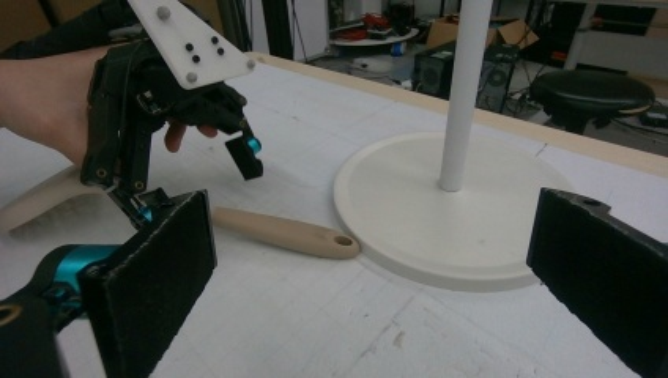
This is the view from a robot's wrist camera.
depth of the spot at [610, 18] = 1.84m.
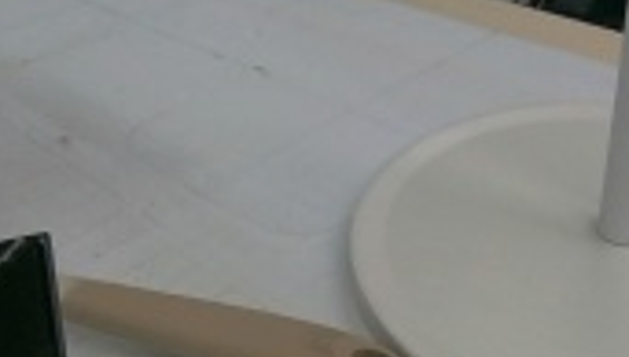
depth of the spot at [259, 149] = 0.39m.
